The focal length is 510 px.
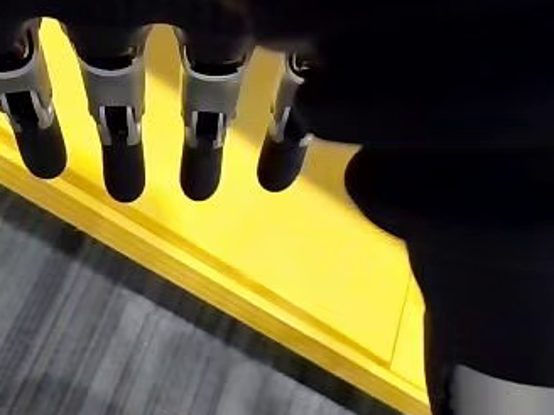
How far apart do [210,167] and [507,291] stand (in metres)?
0.12

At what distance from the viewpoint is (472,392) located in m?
0.09

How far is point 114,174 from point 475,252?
0.455 feet

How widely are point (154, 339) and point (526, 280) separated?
1.959ft

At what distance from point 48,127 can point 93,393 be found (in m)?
0.49

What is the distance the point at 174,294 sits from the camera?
2.112 ft

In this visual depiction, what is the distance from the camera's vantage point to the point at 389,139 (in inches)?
2.52

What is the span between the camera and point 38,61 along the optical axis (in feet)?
0.41

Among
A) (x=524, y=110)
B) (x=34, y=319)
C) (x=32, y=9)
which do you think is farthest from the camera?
(x=34, y=319)

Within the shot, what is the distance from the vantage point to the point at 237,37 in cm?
9.9

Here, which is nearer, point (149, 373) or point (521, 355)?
point (521, 355)

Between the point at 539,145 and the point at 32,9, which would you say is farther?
the point at 32,9

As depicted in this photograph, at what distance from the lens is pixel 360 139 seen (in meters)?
0.07

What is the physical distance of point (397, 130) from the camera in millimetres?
63

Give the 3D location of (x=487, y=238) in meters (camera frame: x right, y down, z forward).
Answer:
(0.025, 0.004, 0.063)

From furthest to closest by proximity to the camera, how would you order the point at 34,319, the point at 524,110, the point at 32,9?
1. the point at 34,319
2. the point at 32,9
3. the point at 524,110

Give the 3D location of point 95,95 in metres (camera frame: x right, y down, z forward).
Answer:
(-0.052, -0.032, 0.144)

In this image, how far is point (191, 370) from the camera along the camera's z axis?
62.4cm

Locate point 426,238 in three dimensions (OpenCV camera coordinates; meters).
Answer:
(0.019, 0.004, 0.070)

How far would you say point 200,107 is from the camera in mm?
151

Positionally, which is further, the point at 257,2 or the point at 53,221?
the point at 53,221

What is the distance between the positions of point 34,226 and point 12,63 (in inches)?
20.60
